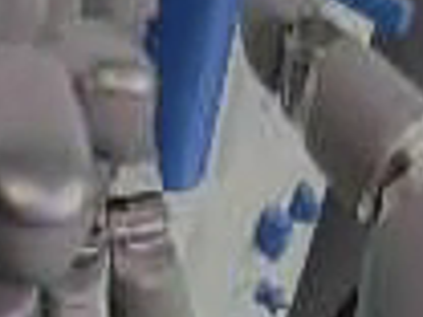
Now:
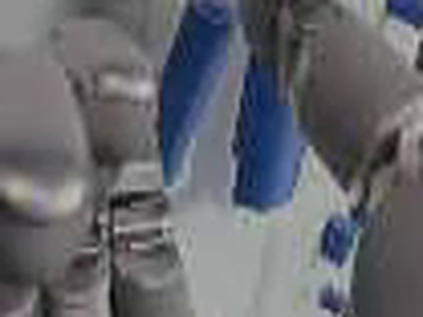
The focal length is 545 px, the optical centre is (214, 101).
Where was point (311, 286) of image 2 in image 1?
[247, 282]
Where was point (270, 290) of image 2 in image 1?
[201, 284]
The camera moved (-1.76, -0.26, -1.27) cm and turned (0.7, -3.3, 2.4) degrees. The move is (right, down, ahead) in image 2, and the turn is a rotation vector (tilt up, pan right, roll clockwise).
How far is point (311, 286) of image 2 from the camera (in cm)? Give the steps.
Same point in image 1: (247, 282)
Lens distortion: too large to triangulate
Depth: about 35.6 cm
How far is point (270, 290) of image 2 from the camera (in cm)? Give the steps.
Same point in image 1: (201, 284)
Lens distortion: too large to triangulate
Depth: about 28.7 cm
